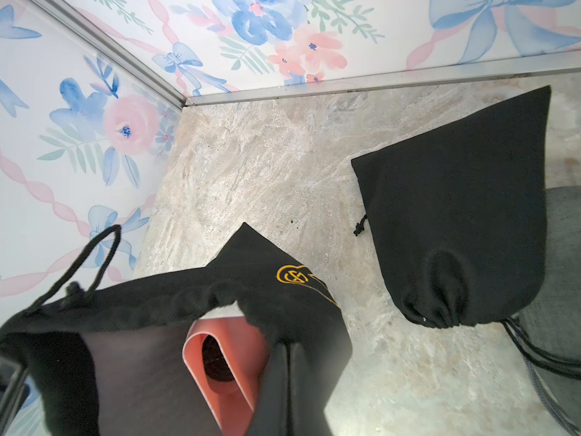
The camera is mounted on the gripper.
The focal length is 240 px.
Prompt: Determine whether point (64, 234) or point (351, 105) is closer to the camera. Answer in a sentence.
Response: Between point (64, 234) and point (351, 105), the one that comes first in depth is point (351, 105).

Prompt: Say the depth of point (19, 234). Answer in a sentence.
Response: Point (19, 234) sits 19.3 in from the camera.

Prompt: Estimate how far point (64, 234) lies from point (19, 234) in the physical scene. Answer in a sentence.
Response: Point (64, 234) lies at a distance from point (19, 234) of about 2.7 in.

